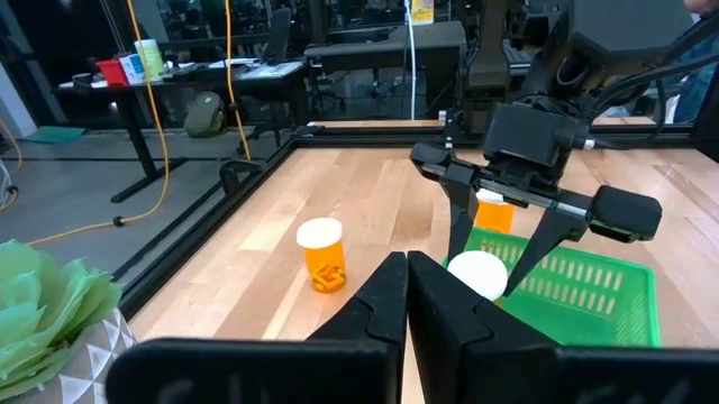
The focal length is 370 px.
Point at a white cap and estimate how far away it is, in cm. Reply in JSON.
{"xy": [478, 268], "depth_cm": 28.8}
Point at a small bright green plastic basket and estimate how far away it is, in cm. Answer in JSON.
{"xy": [585, 296], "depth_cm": 32.2}
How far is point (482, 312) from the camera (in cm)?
6.7
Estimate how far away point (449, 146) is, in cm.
66.2
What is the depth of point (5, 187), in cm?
284.3
